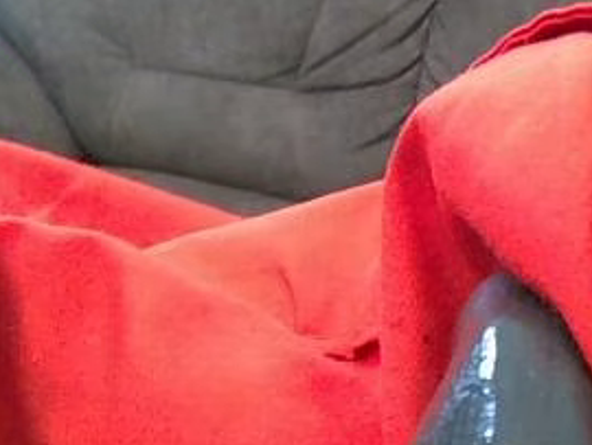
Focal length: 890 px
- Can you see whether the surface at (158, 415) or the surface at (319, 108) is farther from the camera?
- The surface at (319, 108)
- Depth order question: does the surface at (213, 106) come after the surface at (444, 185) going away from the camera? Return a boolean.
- True
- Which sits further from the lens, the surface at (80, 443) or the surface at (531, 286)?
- The surface at (80, 443)
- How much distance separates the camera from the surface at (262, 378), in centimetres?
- 10.4 cm
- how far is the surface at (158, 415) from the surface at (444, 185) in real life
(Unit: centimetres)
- 4.1 cm
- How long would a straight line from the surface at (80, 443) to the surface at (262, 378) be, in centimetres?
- 2.1 cm
